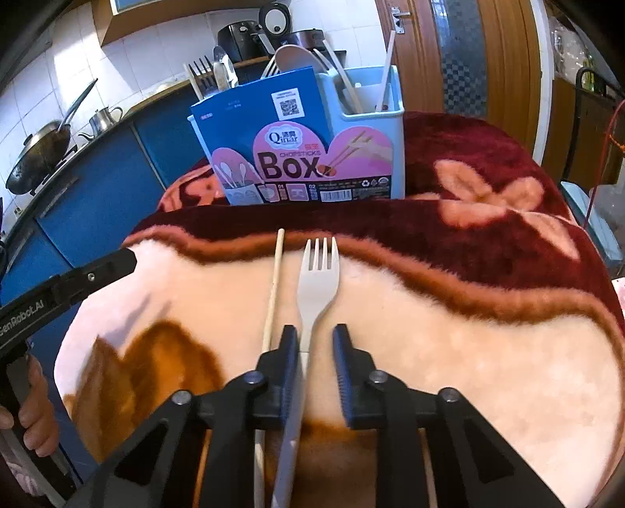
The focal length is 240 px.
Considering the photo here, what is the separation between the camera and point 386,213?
0.176m

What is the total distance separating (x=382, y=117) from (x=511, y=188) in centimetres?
17.0

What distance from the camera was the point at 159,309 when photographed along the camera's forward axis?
16.7 cm

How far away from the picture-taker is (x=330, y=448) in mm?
86

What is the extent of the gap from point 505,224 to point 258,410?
0.203 m

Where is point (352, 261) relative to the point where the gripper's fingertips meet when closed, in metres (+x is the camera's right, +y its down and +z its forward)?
(0.024, -0.043, 0.023)

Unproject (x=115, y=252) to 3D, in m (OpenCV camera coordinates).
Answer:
(-0.132, -0.013, 0.120)

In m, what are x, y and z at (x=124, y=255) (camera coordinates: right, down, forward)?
(-0.128, -0.011, 0.125)

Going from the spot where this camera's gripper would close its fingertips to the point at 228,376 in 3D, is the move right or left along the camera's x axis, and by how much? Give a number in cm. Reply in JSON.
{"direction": "left", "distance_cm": 4.9}

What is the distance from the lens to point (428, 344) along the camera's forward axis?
0.107 metres

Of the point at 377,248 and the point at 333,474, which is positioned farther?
the point at 377,248

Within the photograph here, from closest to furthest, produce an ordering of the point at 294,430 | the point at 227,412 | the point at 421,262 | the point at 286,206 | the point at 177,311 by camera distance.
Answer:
the point at 227,412 < the point at 294,430 < the point at 421,262 < the point at 177,311 < the point at 286,206

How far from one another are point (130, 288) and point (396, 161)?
0.917 ft

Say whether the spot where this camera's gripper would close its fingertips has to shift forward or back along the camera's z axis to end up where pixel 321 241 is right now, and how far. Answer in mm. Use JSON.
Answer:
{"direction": "forward", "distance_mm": 41}

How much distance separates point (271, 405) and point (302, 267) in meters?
0.097

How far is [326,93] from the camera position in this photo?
133 mm

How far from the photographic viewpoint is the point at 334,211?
19.1cm

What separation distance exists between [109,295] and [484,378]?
34.1 cm

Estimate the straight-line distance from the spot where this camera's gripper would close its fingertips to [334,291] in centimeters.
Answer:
2.9

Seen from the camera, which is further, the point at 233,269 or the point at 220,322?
the point at 233,269

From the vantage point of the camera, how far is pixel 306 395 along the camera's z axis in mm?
105

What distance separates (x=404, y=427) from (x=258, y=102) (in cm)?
20.4

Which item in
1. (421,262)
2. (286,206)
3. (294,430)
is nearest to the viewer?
(294,430)

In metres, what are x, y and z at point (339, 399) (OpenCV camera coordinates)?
(0.012, 0.060, 0.101)

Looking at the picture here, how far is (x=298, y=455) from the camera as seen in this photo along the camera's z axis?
86 mm

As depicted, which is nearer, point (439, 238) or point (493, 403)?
point (493, 403)

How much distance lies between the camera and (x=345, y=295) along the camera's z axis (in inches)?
5.41
